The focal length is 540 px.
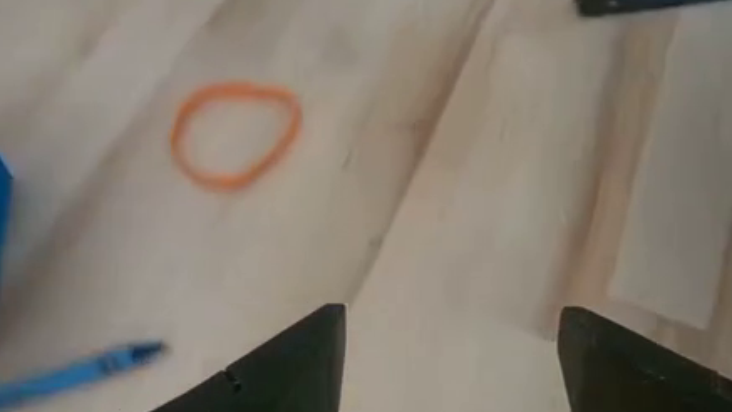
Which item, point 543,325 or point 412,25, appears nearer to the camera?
point 543,325

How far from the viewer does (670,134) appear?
9.65 inches

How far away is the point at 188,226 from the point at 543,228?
0.154m

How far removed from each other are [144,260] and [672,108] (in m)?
0.252

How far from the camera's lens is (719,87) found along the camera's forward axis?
255 mm

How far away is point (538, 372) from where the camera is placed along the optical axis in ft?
0.658

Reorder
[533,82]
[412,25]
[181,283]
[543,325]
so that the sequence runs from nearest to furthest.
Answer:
[543,325], [181,283], [533,82], [412,25]

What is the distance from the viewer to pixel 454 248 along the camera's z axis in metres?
0.228

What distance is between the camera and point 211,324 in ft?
0.728

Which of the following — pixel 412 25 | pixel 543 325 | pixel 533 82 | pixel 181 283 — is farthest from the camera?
pixel 412 25

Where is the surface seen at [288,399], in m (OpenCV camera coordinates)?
(-0.010, 0.025, 0.071)

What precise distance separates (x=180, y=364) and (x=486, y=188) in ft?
0.480

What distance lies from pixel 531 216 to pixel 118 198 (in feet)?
0.606

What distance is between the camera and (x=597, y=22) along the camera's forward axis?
280 mm

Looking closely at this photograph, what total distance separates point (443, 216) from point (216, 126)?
11.7 cm

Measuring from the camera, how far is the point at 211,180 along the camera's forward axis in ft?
0.834

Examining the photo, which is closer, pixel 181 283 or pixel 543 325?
pixel 543 325

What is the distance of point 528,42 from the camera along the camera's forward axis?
277 millimetres

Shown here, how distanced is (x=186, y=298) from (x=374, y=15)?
173 millimetres

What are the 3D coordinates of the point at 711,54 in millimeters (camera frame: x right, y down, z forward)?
(176, -77, 265)

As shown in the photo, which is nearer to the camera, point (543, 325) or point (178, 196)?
point (543, 325)

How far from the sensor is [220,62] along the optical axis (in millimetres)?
287

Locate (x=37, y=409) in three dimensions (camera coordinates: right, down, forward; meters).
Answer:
(-0.124, 0.078, 0.212)
